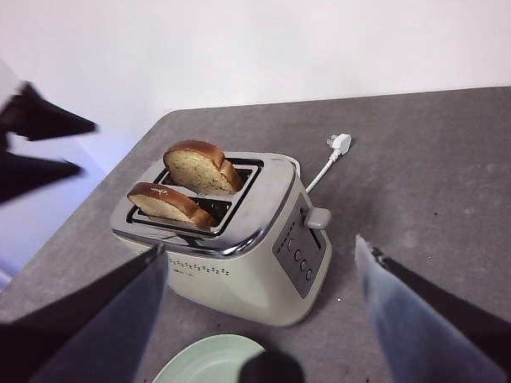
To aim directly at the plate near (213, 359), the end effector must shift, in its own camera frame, down.
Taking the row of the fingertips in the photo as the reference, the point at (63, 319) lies below it.
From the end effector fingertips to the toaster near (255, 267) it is 27 centimeters.
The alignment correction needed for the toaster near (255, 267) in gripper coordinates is 1 centimeter left and 16 centimeters down.
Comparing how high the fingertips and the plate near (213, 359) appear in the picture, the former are higher.
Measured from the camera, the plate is 49 centimeters away.
